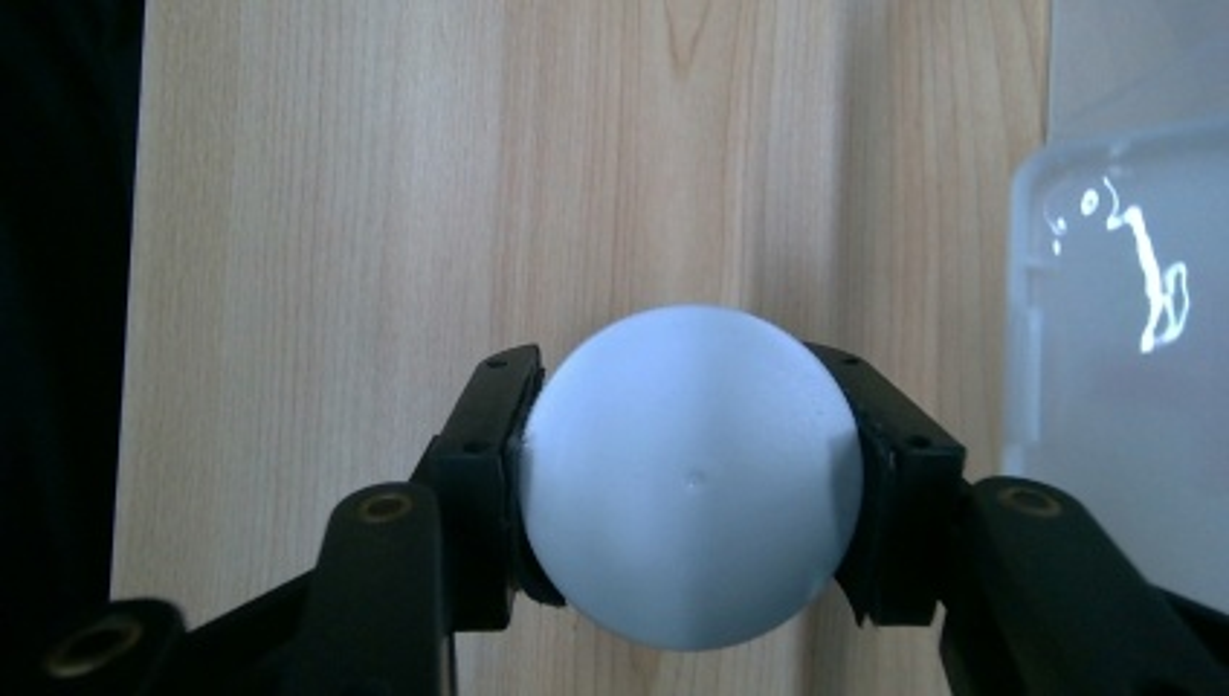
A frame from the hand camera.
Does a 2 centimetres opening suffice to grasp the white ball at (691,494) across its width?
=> No.
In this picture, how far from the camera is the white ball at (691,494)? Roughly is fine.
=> 8 centimetres.
